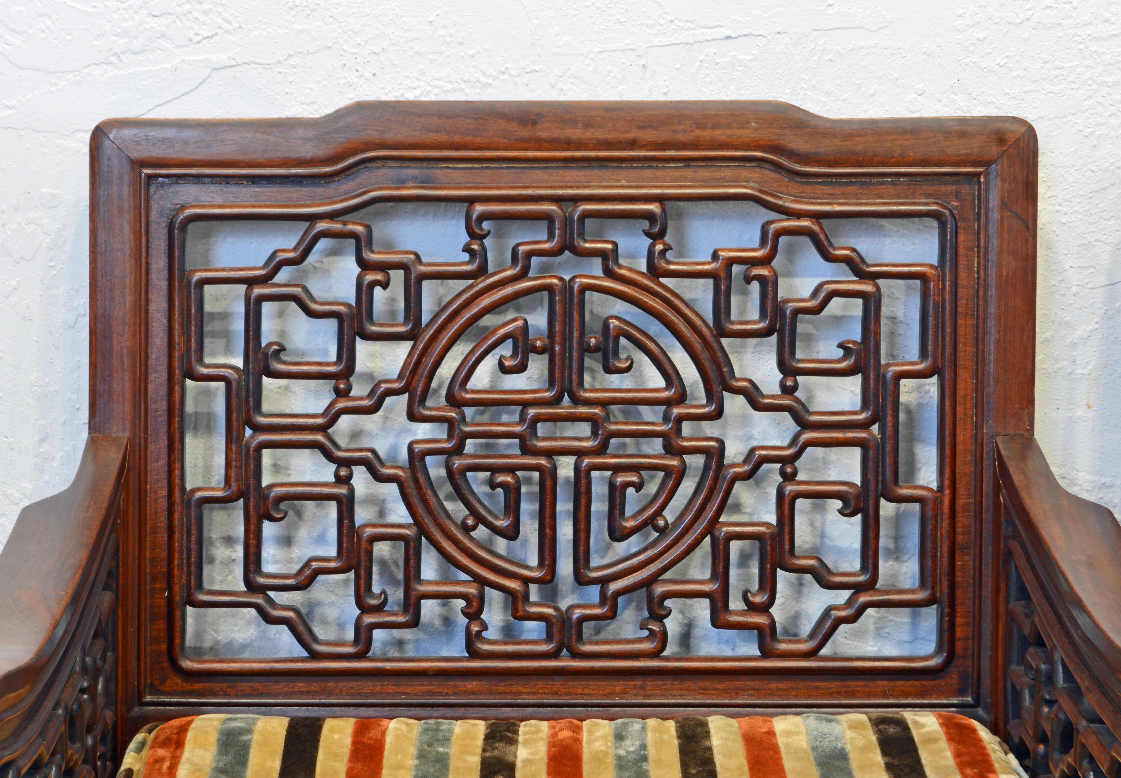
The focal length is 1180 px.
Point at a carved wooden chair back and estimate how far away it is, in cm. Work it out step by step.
Position in the image: (562, 404)
Opposite edges: (91, 411), (1032, 384)
Size in pixels = sqrt((1032 - 91)**2 + (411 - 384)**2) = 941 px
True size ~ 62.0 cm
Distance from the camera = focal length * true size / size in pixels = 1180 * 62.0 / 941 = 77.7 cm
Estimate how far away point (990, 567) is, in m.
0.774
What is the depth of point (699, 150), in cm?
76.6
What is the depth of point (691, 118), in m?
0.764
